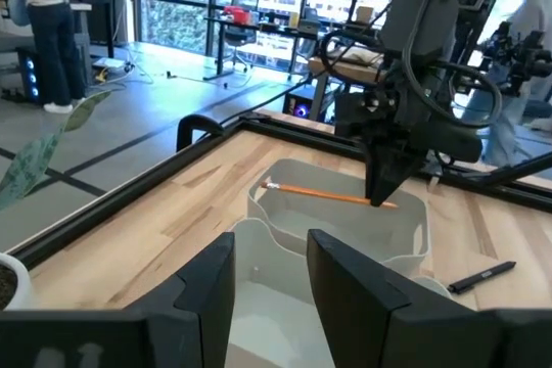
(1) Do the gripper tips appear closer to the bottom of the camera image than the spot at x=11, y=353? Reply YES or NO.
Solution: NO.
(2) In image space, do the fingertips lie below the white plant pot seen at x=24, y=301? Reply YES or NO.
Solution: NO.
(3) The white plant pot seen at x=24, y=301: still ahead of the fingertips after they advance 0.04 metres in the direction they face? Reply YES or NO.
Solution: YES.
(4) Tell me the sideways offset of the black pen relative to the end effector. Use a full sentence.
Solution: Measured left/right from the fingertips, the black pen sits 0.260 metres to the right.
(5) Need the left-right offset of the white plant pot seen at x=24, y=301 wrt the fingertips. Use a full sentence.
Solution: Lining my fingers up with the white plant pot seen at x=24, y=301 takes a sideways move of 0.162 metres to the left.
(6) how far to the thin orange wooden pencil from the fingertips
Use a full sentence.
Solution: The straight-line distance between the gripper tips and the thin orange wooden pencil is 0.327 metres.
